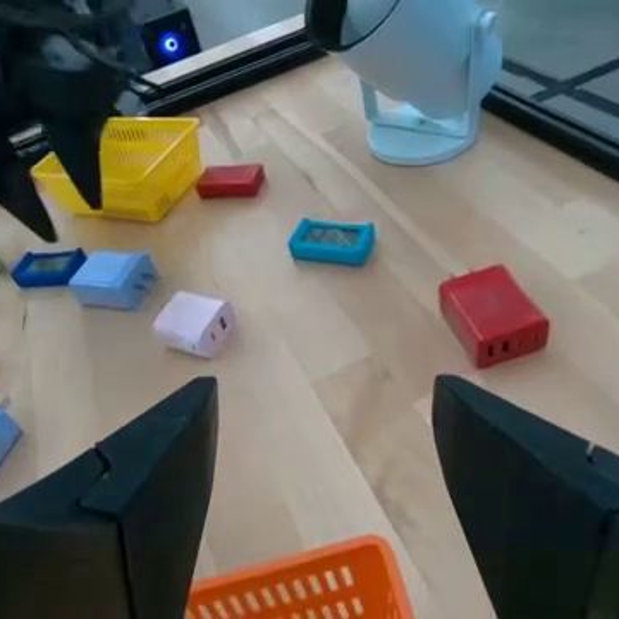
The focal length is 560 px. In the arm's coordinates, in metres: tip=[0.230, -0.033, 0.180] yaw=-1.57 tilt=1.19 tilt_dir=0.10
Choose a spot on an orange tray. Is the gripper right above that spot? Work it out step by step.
Orange tray: at (337, 582)
Going straight down, the gripper lands: below the picture
Error right in the picture ≈ -0.026 m
Error up in the picture ≈ 0.026 m
Picture right, in the arm's axes = (cos(yaw), sin(yaw)) = (cos(-1.57), sin(-1.57)) = (0.001, -1.000)
Picture up, in the arm's axes = (-sin(yaw), cos(yaw)) = (1.000, 0.001)
Move = error right · picture right + error up · picture up = -0.026 · (0.001, -1.000) + 0.026 · (1.000, 0.001) = (0.026, 0.026) m
Target = tip + move = (0.230, -0.033) + (0.026, 0.026) = (0.256, -0.007) m
Length of the move = √(0.026² + 0.026²) = 0.037 m
Lined up (within 0.02 m)? 0.037 ≥ 0.02, so no
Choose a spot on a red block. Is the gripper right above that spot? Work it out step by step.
Red block: at (494, 317)
Going straight down, the gripper lands: below the picture
Error right in the picture ≈ 0.079 m
Error up in the picture ≈ 0.176 m
Picture right, in the arm's axes = (cos(yaw), sin(yaw)) = (cos(-1.57), sin(-1.57)) = (0.001, -1.000)
Picture up, in the arm's axes = (-sin(yaw), cos(yaw)) = (1.000, 0.001)
Move = error right · picture right + error up · picture up = 0.079 · (0.001, -1.000) + 0.176 · (1.000, 0.001) = (0.176, -0.079) m
Target = tip + move = (0.230, -0.033) + (0.176, -0.079) = (0.406, -0.112) m
Length of the move = √(0.176² + (-0.079)²) = 0.193 m
Lined up (within 0.02 m)? 0.193 ≥ 0.02, so no
